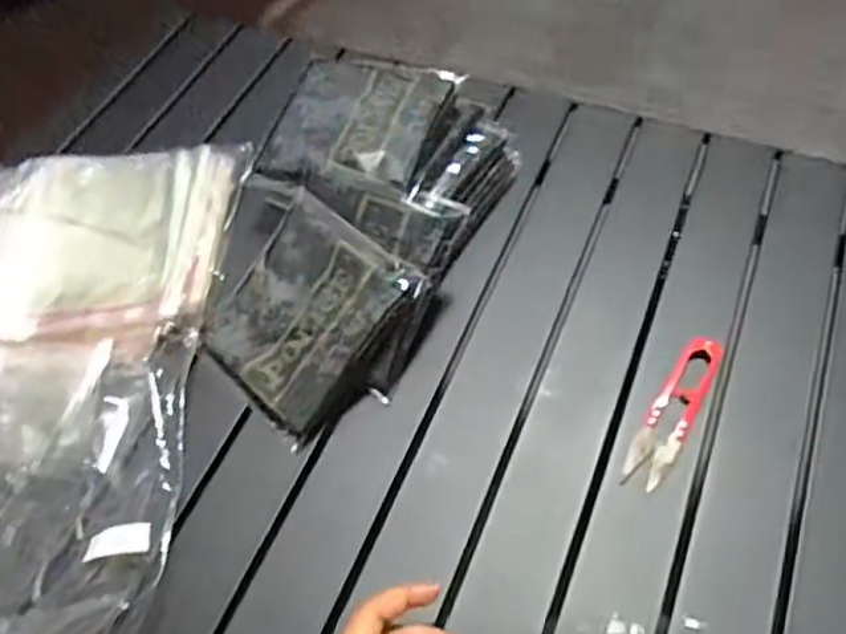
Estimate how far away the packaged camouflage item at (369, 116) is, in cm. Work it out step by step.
Opposite edges: (267, 135), (444, 134)
True size ≈ 13.7 cm
Size in pixels = √((444 − 267)² + (135 − 134)²) = 177 px
Focal length ≈ 750 px
Distance = focal length × true size ÷ size in pixels = 750 × 13.7 ÷ 177 = 58.1 cm
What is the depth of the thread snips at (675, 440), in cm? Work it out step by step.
Opposite edges: (708, 338), (624, 484)
True size ≈ 11.1 cm
Size in pixels = √((708 − 624)² + (484 − 338)²) = 168 px
Distance = focal length × true size ÷ size in pixels = 750 × 11.1 ÷ 168 = 49.6 cm
